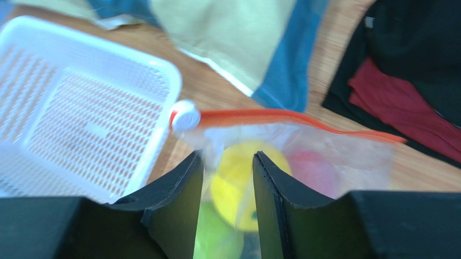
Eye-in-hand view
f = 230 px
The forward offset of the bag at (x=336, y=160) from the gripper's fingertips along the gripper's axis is 3.4in.
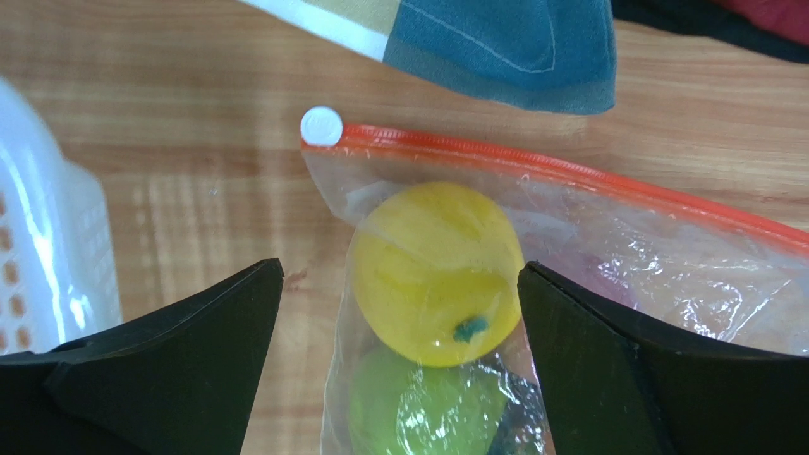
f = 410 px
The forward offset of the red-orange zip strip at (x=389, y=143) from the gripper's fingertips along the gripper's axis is 3.5in.
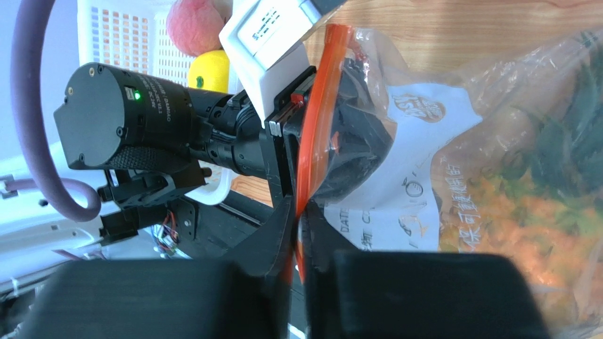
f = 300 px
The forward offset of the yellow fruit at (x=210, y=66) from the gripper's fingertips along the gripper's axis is 8.9in.
